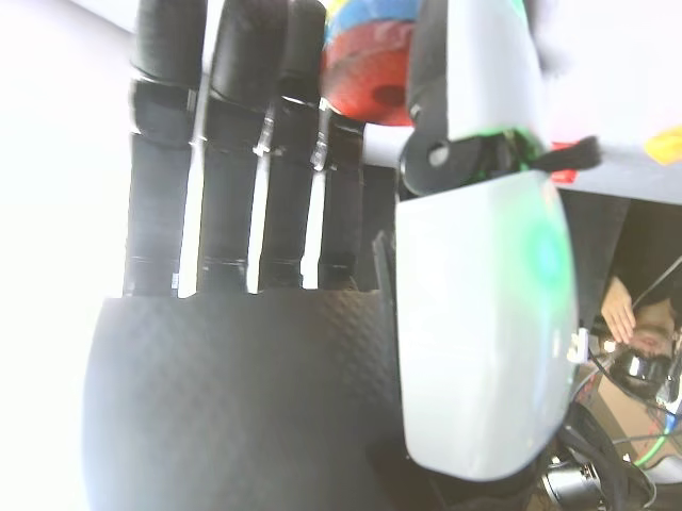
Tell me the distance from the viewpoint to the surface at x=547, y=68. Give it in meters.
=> 0.205 m.
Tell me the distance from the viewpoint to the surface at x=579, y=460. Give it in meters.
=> 0.324 m.
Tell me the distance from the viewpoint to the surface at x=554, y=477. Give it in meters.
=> 0.339 m.
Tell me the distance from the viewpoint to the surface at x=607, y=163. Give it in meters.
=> 0.406 m.
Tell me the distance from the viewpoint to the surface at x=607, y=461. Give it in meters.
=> 0.318 m.
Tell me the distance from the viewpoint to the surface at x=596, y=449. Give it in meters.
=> 0.320 m.
